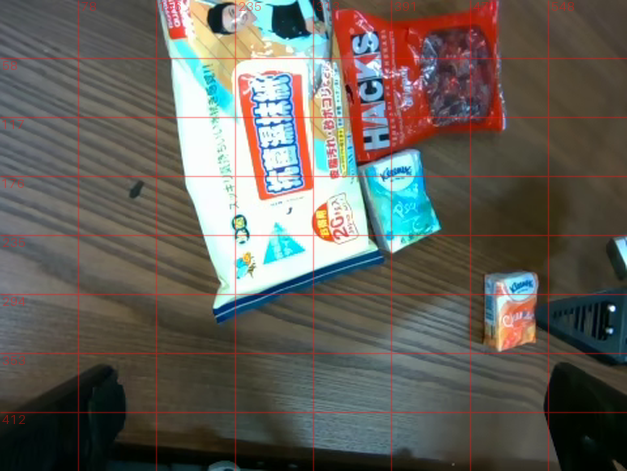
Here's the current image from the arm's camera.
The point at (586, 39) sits 0.442 meters from the camera.
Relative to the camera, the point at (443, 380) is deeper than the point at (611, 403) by 0.340 meters.
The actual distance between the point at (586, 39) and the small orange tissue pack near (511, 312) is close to 0.307 meters.
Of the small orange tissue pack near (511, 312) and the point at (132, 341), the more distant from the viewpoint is the small orange tissue pack near (511, 312).
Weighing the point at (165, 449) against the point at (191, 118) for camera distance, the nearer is the point at (191, 118).
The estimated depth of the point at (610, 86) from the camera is 0.465 meters.
